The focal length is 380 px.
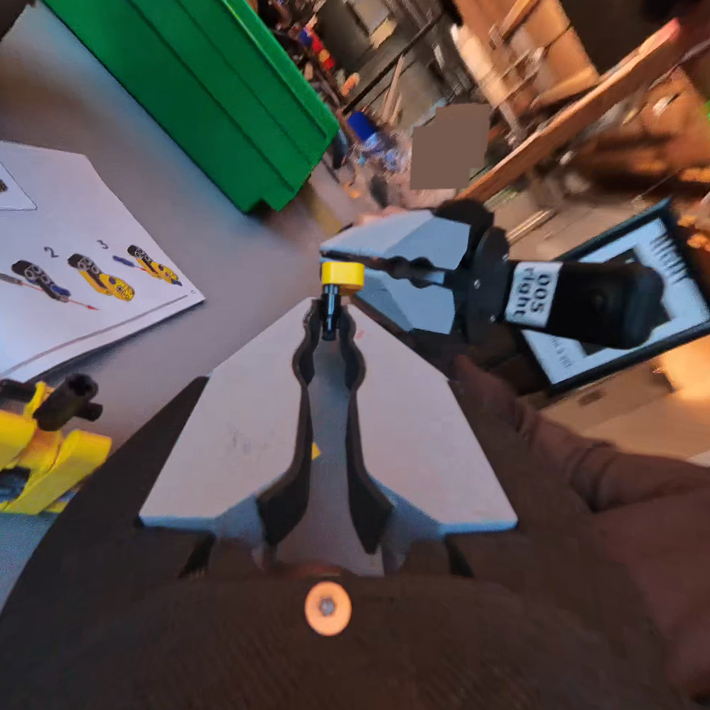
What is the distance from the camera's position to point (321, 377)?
0.293m

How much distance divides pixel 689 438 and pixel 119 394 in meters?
5.387

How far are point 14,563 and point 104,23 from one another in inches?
13.91

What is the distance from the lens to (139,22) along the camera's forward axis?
0.850ft

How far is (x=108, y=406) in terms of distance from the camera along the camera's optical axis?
5.49 inches

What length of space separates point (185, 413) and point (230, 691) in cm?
5.2

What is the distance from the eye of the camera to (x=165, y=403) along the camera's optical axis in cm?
16.1

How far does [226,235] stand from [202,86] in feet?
0.375

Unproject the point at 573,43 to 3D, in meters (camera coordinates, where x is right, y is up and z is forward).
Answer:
(2.364, 3.424, 4.256)

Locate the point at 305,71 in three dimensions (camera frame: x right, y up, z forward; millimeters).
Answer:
(-624, 3364, 4391)

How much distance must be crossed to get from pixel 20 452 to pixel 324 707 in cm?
8.5

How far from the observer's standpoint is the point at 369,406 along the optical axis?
8.9 centimetres

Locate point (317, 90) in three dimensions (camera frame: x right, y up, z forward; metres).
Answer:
(-0.462, 3.010, 4.213)

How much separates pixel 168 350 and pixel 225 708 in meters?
0.161

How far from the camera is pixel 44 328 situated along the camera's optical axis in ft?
0.421

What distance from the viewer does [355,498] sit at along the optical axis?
0.079 meters

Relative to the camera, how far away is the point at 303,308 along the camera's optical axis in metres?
0.123

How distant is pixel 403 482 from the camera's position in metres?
0.072
